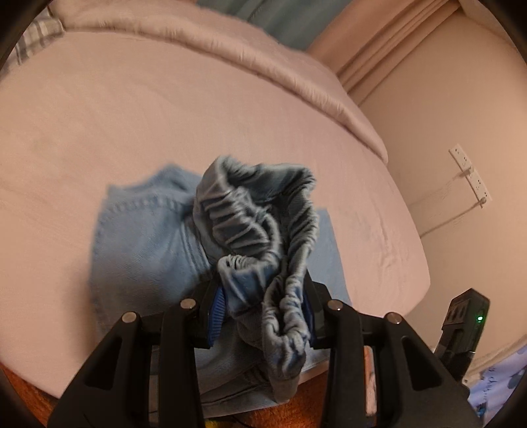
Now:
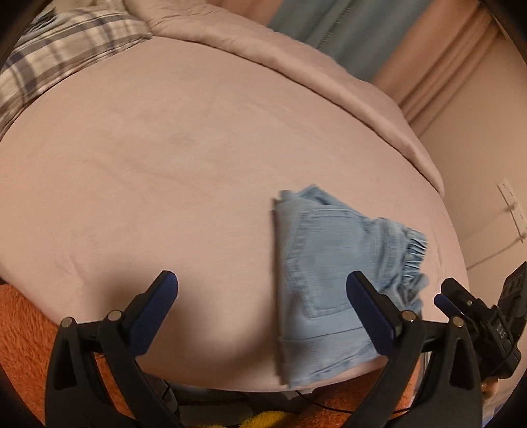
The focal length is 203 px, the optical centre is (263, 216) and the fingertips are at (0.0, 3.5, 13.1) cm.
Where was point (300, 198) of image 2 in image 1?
[121, 192]
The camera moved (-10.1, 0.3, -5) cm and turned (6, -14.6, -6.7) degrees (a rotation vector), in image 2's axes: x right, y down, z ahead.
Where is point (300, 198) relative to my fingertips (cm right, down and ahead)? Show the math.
Same point in image 1: (121, 192)
Lens distortion: too large to triangulate
Depth by eye ≈ 21.0 cm
Right of the camera = (x - centre x) * depth / focal length = (300 - 263) * 21.0 / 203 = 3.8 cm
Down from the camera = (y - centre y) * depth / focal length = (198 - 216) * 21.0 / 203 = -1.9 cm
From the fingertips = (right, down, depth) - fingertips = (3.8, -1.9, 21.0) - (0.0, 3.5, 13.1) = (3.8, -5.4, 7.9) cm
Between the fingers? no
